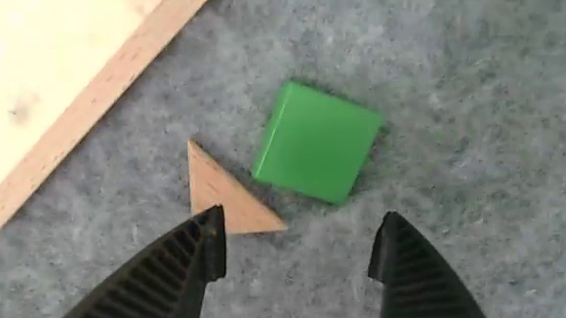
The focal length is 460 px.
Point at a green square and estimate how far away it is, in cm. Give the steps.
Location: (320, 136)
Endpoints: (268, 128), (363, 163)
Size in pixels = sqrt((363 - 268)**2 + (163 - 128)**2) = 101 px
True size ~ 3.6 cm
Depth = focal length * true size / size in pixels = 460 * 3.6 / 101 = 16.4 cm
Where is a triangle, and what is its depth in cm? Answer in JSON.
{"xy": [213, 186], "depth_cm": 16.6}
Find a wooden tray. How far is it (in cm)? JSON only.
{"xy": [42, 45], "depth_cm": 14.8}
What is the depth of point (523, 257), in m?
0.191
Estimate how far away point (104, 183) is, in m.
0.165
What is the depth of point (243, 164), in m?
0.168
